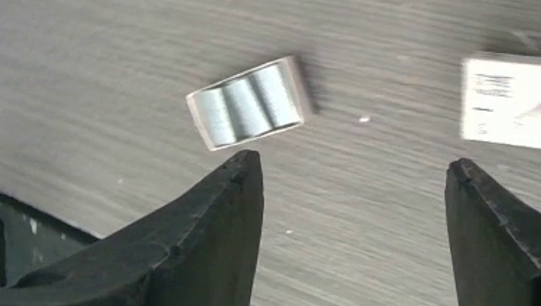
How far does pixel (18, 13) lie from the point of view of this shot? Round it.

~37 cm

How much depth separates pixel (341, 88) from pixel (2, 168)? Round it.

~18 cm

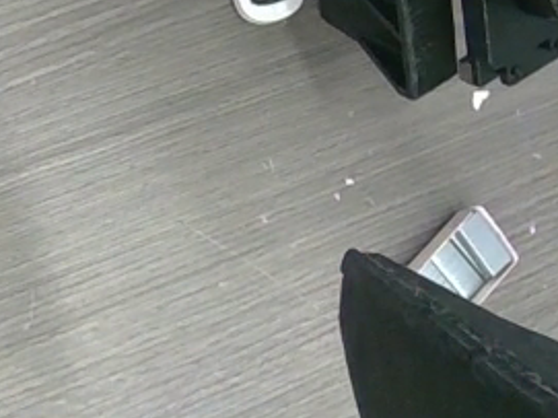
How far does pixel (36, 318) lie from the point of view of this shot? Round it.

~34 cm

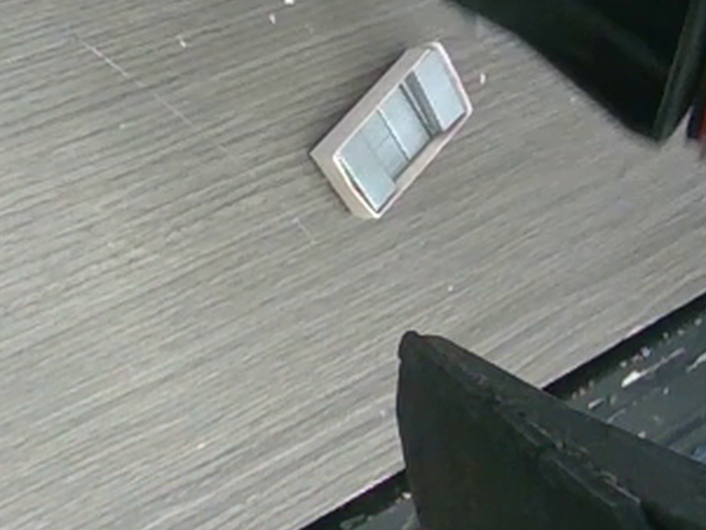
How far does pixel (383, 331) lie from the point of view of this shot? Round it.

~38 cm

